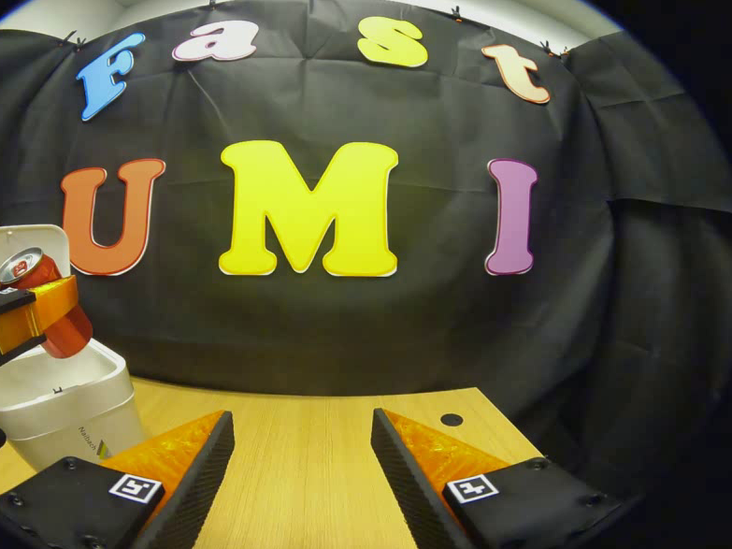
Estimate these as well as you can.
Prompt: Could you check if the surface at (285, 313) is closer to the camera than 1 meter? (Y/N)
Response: Y.

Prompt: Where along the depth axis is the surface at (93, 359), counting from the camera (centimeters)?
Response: That's 26.8 centimeters.

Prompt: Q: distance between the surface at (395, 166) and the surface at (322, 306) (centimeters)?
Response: 35.7 centimeters

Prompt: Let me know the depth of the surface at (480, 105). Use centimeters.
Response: It's roughly 60.0 centimeters from the lens.

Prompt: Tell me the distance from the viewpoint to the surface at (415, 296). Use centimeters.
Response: Estimated at 62.4 centimeters.

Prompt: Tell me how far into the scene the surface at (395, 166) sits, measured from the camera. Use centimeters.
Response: Close to 57.9 centimeters.

